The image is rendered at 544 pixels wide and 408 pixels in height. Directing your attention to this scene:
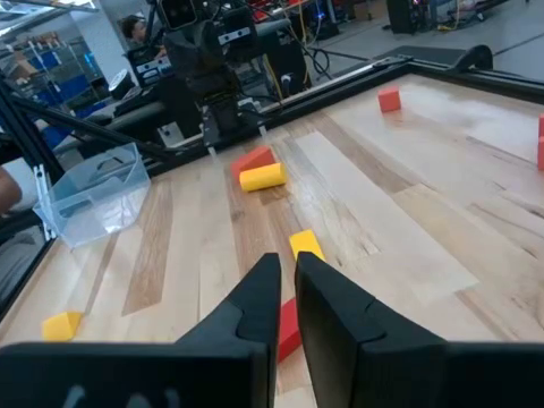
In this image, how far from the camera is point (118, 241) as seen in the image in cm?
54.2

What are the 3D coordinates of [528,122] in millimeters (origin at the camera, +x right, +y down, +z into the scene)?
(301, -95, 444)

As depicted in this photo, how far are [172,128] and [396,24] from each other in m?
5.358

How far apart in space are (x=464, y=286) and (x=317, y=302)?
234mm

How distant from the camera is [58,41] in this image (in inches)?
166.44

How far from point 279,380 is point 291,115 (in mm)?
591

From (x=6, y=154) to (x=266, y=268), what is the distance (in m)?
0.814

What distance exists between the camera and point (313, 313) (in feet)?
0.293

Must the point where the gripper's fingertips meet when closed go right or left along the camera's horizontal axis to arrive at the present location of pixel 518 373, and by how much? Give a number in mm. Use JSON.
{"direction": "right", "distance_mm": 19}

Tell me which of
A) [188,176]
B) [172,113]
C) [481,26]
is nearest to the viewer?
[188,176]

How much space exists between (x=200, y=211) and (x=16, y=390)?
0.510 meters

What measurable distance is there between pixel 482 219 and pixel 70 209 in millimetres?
555

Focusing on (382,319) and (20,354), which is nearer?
(20,354)

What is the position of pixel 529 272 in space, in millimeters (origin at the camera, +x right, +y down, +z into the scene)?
(184, 49, 269)

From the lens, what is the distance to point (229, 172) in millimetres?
627

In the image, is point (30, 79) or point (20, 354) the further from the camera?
point (30, 79)

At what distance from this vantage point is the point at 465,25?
4.914 meters

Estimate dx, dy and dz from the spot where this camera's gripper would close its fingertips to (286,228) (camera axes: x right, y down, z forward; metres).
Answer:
(0.011, 0.008, 0.310)

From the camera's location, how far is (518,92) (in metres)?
0.505

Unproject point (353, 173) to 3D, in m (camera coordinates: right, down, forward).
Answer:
(0.103, -0.038, 0.475)

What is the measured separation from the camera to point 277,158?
61.1 centimetres

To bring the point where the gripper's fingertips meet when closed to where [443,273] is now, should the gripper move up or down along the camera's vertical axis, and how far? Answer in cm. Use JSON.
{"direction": "down", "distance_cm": 3.5}

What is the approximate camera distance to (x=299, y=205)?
45.2cm

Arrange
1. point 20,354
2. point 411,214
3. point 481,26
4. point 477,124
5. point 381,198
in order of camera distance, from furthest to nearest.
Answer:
1. point 481,26
2. point 477,124
3. point 381,198
4. point 411,214
5. point 20,354

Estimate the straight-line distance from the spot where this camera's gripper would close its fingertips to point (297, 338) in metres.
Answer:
0.183

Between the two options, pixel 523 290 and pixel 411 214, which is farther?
pixel 411 214

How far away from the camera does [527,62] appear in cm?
318.5
